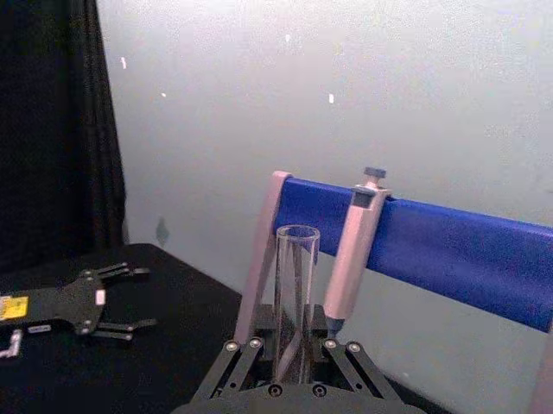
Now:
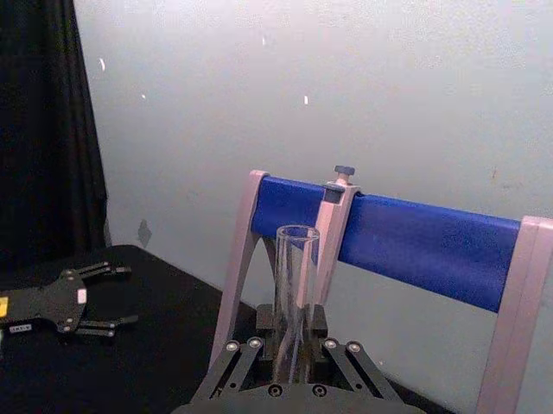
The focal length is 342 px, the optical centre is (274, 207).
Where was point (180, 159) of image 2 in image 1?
[199, 158]
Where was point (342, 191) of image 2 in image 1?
[372, 194]
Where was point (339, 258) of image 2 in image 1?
[367, 264]
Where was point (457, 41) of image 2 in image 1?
[497, 35]
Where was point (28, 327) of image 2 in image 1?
[47, 328]
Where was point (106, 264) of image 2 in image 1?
[125, 265]
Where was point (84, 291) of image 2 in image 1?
[102, 292]
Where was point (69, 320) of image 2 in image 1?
[87, 322]
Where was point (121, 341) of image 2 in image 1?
[138, 344]
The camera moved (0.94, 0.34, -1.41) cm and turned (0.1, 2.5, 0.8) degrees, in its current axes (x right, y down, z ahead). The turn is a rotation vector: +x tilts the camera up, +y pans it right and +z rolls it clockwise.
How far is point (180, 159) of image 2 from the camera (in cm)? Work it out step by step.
In image 1: (199, 158)
Lens distortion: small
Without the rotation = (199, 158) rotated by (-0.1, -2.5, -0.8) degrees = (183, 159)
Parallax in x = 183 − 180 = 3 px, too small to triangulate
Depth ≈ 70.2 cm
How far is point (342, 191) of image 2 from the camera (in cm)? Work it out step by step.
In image 1: (372, 194)
Lens distortion: small
Without the rotation = (372, 194) rotated by (-0.1, -2.5, -0.8) degrees = (356, 193)
Parallax in x = 356 − 342 = 14 px
Pixels from centre = 356 − 274 = 82 px
Depth = (focal length × move right − pixels from centre × move ahead) / parallax = (342 × 0.94 − 82 × (-1.41)) / 14 = (321.48 − (-115.62)) / 14 = 437.1 / 14 = 31.2 cm
